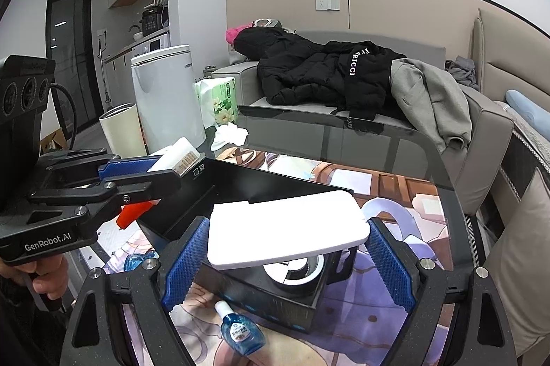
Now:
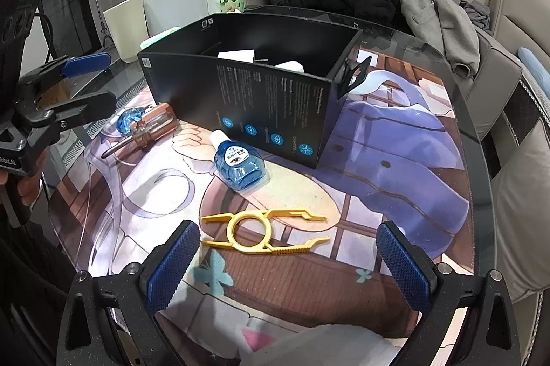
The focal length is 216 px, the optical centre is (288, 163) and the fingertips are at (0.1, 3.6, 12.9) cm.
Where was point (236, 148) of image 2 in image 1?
[239, 325]
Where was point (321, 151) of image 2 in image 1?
[313, 318]
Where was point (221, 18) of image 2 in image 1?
[212, 162]
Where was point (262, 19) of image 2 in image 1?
[255, 172]
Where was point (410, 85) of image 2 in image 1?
[403, 210]
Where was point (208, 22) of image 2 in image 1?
[200, 170]
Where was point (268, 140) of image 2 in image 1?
[266, 315]
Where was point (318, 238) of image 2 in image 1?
out of view
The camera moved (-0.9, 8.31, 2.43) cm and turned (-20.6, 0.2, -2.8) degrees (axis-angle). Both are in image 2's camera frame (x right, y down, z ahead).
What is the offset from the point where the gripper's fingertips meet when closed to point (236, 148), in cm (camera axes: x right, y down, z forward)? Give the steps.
Match in image 1: (239, 325)
Lens distortion: too large to triangulate
Depth ≈ 14.4 cm
Right of the camera = (x - centre x) · depth / focal length = (236 - 288) · 14.4 / 216 = -3.5 cm
Down from the camera = (y - centre y) · depth / focal length = (148 - 163) · 14.4 / 216 = -1.0 cm
Offset = (right, down, depth) - fingertips = (-3.5, -1.0, 14.4) - (0.1, 3.6, 12.9) = (-3.6, -4.6, 1.5) cm
Between the fingers? no
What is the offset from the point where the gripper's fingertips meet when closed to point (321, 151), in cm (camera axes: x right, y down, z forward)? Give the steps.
Match in image 1: (313, 318)
Lens distortion: too large to triangulate
Depth ≈ 15.3 cm
Right of the camera = (x - centre x) · depth / focal length = (321 - 288) · 15.3 / 216 = 2.3 cm
Down from the camera = (y - centre y) · depth / focal length = (151 - 163) · 15.3 / 216 = -0.9 cm
Offset = (right, down, depth) - fingertips = (2.3, -0.9, 15.3) - (0.1, 3.6, 12.9) = (2.2, -4.5, 2.4) cm
Between the fingers? no
